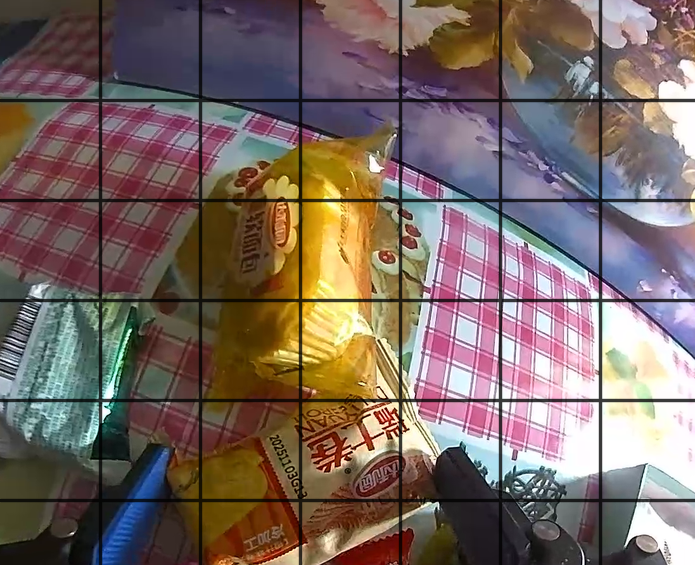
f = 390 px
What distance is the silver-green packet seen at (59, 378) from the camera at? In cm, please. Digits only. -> 9.9
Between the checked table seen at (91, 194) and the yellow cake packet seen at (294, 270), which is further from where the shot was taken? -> checked table
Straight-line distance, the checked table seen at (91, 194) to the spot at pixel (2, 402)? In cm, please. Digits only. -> 11.4
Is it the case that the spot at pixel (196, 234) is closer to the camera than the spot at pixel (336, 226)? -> No.
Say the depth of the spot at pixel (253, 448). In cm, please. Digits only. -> 10.4
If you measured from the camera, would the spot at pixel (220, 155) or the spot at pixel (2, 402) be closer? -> spot at pixel (2, 402)
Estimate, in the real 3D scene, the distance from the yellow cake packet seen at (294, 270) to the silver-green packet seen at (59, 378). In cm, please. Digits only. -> 8.6
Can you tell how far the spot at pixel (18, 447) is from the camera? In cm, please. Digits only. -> 9.0
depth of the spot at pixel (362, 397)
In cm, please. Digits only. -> 12.0
